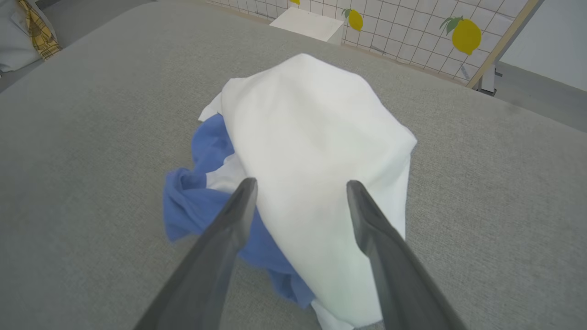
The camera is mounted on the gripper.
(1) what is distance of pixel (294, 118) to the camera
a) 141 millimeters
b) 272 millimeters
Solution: a) 141 millimeters
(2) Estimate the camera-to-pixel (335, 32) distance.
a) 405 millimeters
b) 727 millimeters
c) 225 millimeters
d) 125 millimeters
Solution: b) 727 millimeters
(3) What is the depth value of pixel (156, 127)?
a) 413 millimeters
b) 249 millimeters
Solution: b) 249 millimeters
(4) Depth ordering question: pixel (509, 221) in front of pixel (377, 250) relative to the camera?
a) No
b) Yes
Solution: a) No
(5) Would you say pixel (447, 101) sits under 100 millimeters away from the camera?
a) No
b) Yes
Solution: a) No
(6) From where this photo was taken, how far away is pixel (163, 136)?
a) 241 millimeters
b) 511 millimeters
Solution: a) 241 millimeters
